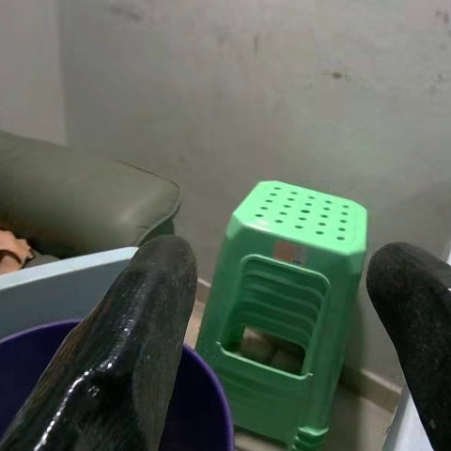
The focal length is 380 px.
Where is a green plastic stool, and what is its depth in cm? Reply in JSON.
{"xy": [296, 234], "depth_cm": 70.2}
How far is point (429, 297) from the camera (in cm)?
7.4
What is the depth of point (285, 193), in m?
0.843
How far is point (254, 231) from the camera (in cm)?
70.7
